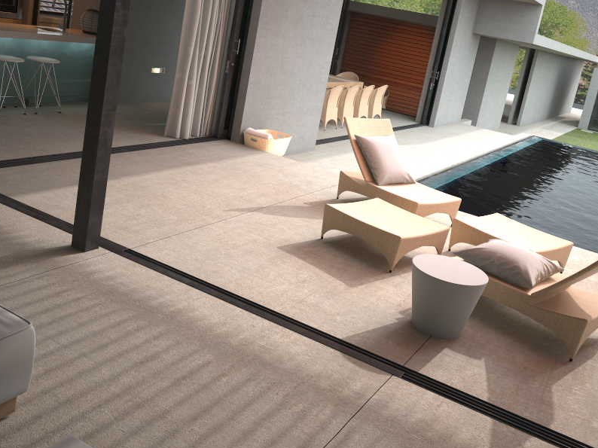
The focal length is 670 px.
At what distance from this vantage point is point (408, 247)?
5.05m

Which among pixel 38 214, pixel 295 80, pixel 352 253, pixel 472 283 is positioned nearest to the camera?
pixel 472 283

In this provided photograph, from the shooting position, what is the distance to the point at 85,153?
4168 mm

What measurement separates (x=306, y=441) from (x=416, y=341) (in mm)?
1324

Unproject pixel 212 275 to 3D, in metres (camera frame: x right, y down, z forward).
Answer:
(-0.56, 0.33, 4.39)

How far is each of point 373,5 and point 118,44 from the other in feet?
47.0

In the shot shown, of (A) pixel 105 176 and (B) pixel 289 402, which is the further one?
(A) pixel 105 176

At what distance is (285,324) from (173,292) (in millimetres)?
700

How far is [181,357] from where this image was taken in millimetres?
3356

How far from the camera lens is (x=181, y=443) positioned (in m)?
2.76

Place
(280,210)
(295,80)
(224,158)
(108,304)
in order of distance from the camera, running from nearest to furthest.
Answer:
(108,304), (280,210), (224,158), (295,80)

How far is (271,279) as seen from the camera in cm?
450

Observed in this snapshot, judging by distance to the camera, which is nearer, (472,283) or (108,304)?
(108,304)

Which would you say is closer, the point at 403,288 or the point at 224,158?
the point at 403,288

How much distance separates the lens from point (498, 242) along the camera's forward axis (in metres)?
4.70

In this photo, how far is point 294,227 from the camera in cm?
564

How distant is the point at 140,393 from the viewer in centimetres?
302

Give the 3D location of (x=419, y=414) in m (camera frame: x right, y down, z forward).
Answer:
(0.58, 0.90, 3.26)

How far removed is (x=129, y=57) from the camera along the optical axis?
30.5 ft

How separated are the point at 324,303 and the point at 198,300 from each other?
82 cm

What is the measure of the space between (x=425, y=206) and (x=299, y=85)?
12.8 ft

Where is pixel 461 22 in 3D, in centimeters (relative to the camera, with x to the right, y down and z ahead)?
(378, -468, 1503)

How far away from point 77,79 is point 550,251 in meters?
6.44
